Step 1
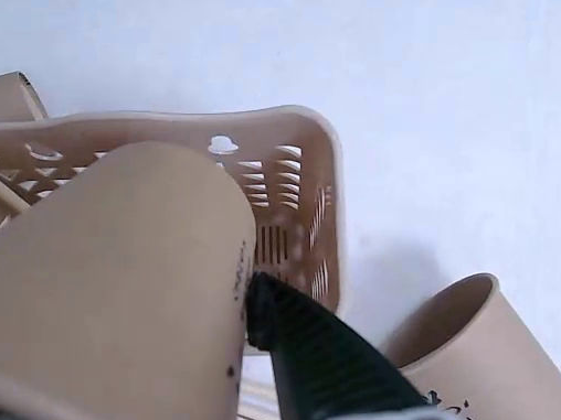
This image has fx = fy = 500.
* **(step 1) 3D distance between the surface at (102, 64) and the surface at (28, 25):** 7cm
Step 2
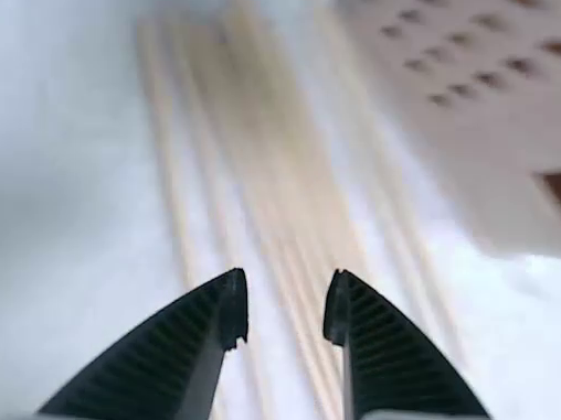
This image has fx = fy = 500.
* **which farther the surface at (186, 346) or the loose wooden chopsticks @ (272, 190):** the loose wooden chopsticks @ (272, 190)
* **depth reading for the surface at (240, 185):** 21cm
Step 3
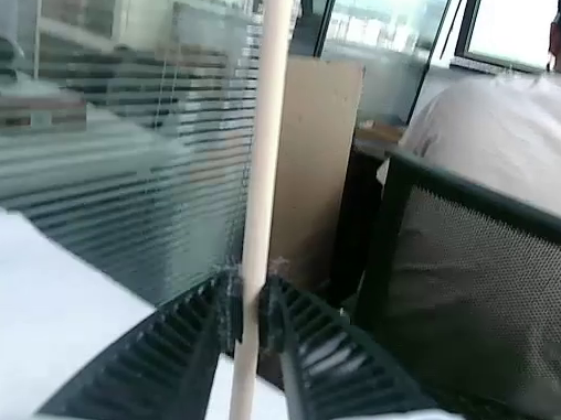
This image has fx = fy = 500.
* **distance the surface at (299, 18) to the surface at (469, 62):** 118cm
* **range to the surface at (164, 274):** 111cm
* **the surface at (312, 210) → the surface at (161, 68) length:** 64cm
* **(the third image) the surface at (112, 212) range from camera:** 92cm
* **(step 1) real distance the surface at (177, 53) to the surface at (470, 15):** 20cm
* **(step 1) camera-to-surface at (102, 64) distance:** 34cm
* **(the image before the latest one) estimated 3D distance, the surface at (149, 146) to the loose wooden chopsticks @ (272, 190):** 5cm
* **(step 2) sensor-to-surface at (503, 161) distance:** 19cm
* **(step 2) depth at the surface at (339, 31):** 22cm
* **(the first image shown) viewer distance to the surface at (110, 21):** 35cm
